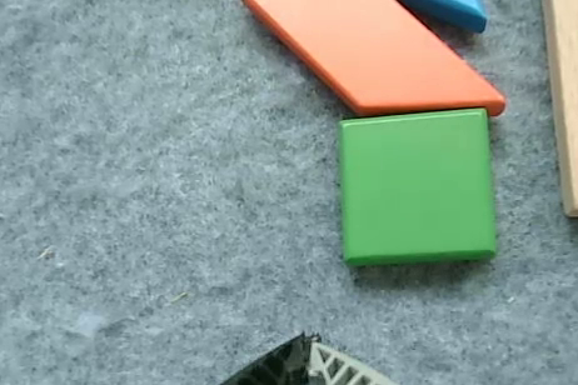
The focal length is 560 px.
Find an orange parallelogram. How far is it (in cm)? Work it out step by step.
Position in the image: (368, 43)
Opposite edges: (332, 88), (404, 9)
Span in the image = sqrt((404 - 332)^2 + (88 - 9)^2) = 107 px
Physical span: about 2.6 cm
Distance from the camera = focal length * physical span / span in the image = 560 * 2.6 / 107 = 13.6 cm
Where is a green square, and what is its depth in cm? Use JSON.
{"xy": [418, 185], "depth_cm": 13.0}
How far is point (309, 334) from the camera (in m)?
0.139
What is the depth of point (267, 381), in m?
0.113
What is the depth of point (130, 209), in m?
0.151
